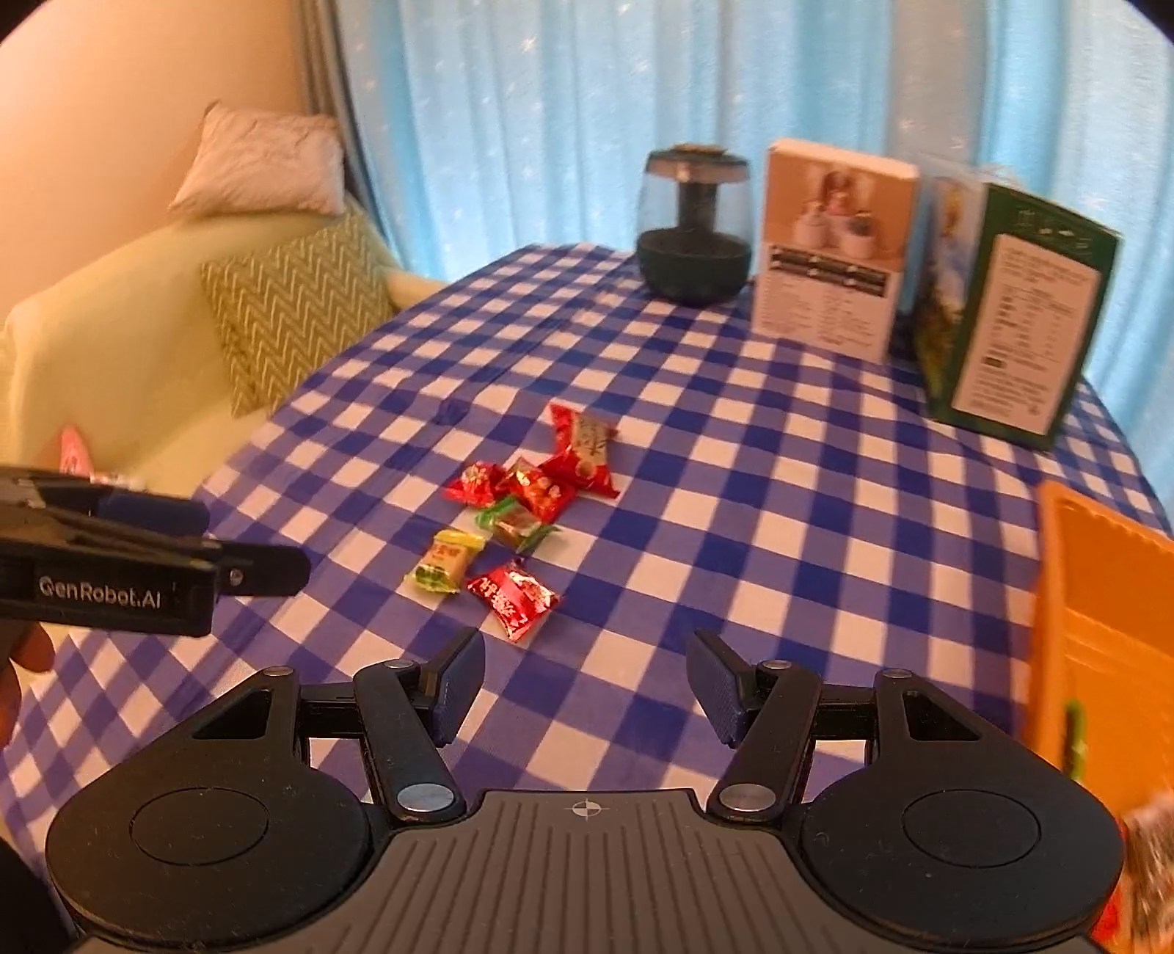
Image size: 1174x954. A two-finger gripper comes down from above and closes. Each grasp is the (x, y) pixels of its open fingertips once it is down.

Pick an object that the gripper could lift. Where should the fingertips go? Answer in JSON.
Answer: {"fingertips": [[473, 623], [552, 574]]}

